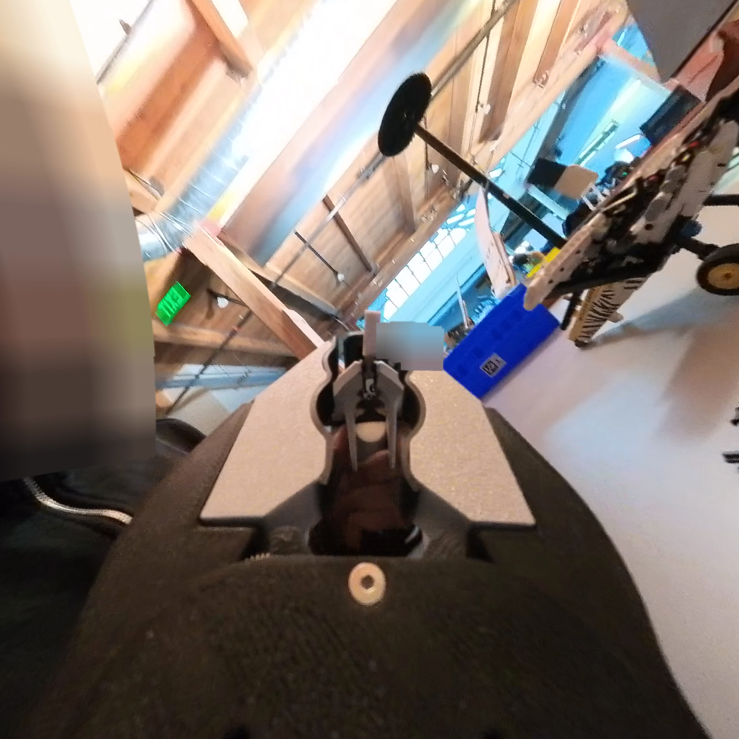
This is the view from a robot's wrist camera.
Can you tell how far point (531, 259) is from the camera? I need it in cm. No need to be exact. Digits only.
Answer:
452
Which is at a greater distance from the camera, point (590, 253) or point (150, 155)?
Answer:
point (150, 155)
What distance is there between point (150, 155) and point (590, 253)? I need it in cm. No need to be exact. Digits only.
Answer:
316
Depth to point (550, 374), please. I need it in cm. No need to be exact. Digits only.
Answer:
38
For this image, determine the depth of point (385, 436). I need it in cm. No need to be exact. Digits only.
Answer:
25
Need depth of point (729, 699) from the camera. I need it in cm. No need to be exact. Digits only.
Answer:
7
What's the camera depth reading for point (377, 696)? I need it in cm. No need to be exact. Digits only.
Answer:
4
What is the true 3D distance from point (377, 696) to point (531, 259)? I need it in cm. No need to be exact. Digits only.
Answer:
532
